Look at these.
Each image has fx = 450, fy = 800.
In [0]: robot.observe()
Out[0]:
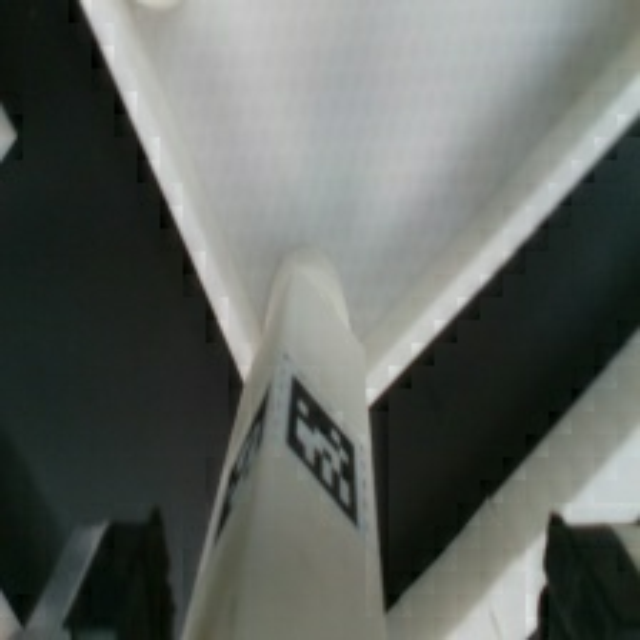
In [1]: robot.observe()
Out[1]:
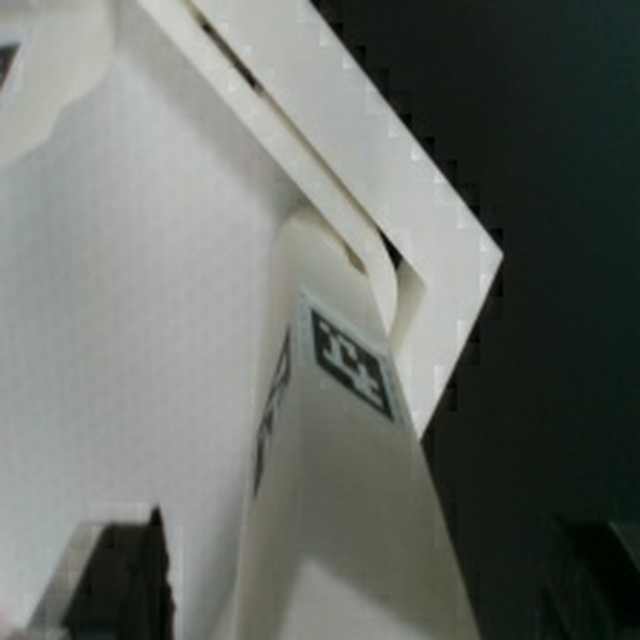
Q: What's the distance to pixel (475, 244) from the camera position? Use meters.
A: 0.165 meters
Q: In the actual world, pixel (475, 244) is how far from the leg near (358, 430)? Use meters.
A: 0.094 meters
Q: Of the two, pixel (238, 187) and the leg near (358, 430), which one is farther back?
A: pixel (238, 187)
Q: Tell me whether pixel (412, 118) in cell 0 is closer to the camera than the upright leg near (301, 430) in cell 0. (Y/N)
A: N
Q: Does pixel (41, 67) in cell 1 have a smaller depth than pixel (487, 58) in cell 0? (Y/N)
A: Y
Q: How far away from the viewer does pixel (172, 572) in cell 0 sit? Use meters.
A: 0.217 meters
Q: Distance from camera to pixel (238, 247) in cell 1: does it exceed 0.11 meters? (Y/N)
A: Y
